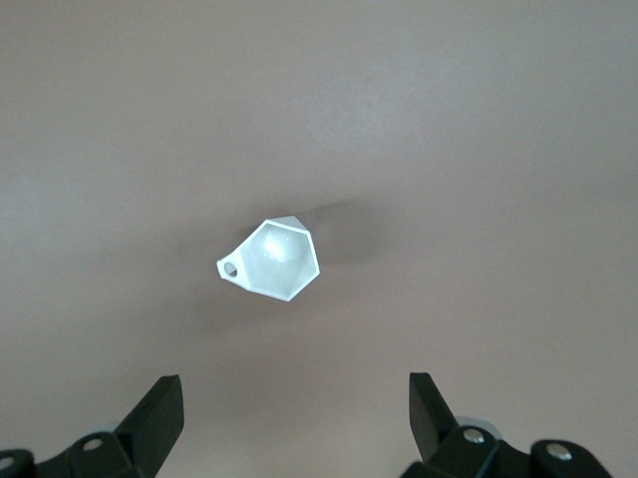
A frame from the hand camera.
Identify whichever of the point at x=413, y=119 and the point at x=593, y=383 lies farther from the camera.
the point at x=593, y=383
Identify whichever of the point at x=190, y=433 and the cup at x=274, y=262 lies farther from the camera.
the point at x=190, y=433
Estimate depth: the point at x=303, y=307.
505 mm
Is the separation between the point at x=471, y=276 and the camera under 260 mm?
no
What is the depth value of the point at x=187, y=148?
463 mm
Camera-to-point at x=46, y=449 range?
559 mm
